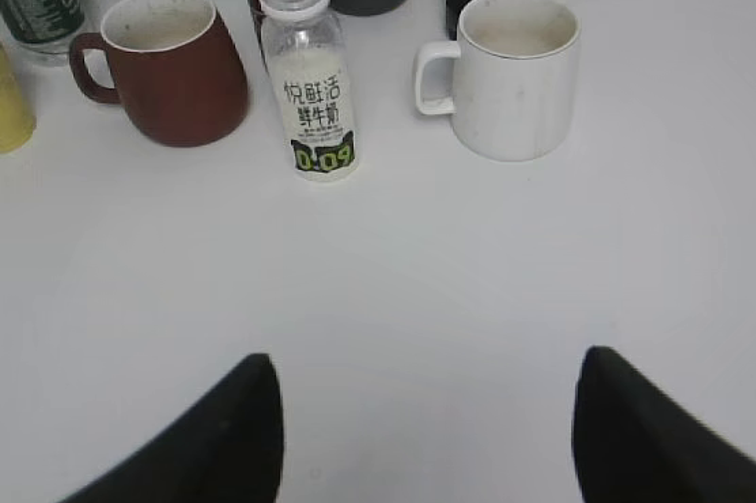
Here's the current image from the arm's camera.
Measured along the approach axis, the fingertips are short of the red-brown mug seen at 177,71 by 36 centimeters.
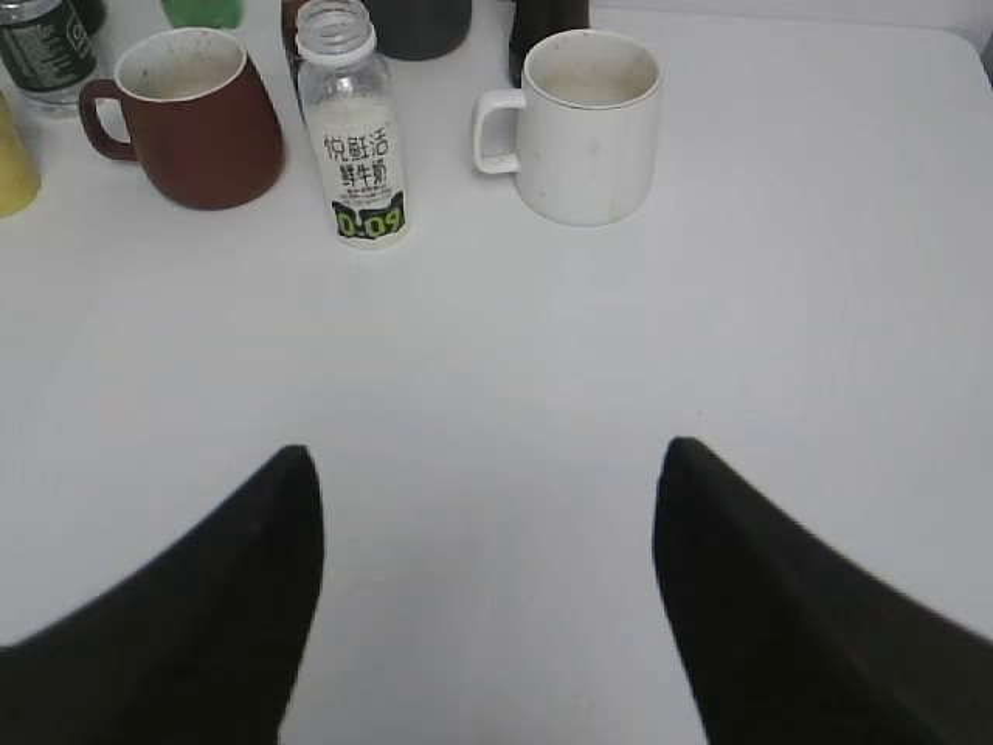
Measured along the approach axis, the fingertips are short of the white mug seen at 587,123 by 34 centimeters.
